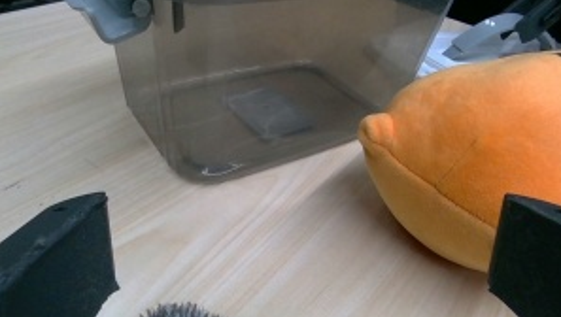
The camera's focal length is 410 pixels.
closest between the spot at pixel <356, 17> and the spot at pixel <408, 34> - The spot at pixel <356, 17>
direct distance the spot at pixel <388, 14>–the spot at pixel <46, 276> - 24.0 cm
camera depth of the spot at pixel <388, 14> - 25.3 cm
